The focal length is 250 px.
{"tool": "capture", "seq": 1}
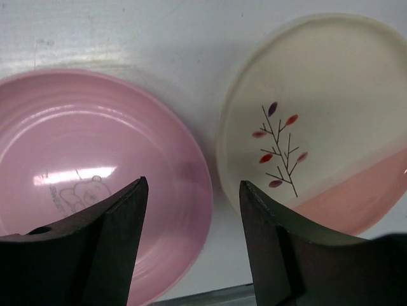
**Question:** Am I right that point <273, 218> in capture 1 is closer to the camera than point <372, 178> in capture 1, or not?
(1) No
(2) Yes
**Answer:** 2

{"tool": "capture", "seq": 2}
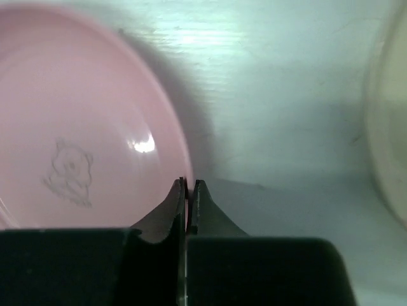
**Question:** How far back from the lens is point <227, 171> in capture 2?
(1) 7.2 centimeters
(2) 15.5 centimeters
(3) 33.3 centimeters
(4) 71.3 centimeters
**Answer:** 2

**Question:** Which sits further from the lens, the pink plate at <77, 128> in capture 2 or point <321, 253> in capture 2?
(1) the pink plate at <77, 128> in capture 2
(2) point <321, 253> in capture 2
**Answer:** 1

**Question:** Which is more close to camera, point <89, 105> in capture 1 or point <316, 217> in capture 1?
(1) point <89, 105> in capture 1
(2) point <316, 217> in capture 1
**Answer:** 1

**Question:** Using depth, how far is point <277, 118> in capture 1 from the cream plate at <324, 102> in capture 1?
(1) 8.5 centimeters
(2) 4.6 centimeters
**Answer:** 2

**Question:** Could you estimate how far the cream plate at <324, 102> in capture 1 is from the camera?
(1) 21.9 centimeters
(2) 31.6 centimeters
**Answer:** 1

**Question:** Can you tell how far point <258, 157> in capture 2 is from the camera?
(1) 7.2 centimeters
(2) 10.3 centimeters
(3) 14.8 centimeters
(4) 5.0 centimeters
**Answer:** 3

